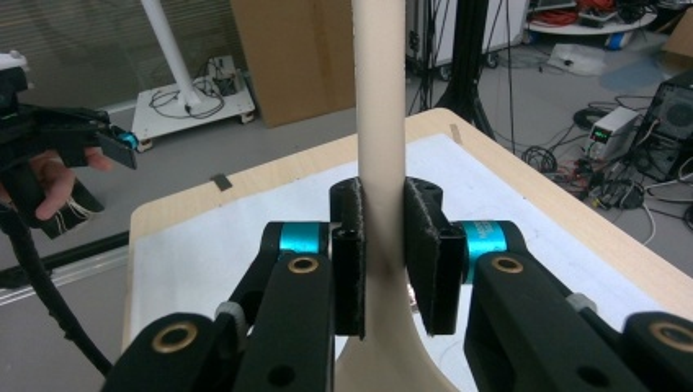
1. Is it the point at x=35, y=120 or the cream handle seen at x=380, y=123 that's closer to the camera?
The cream handle seen at x=380, y=123.
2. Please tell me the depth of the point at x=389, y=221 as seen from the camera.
Approx. 0.102 m.
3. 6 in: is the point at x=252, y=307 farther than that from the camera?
Nope.
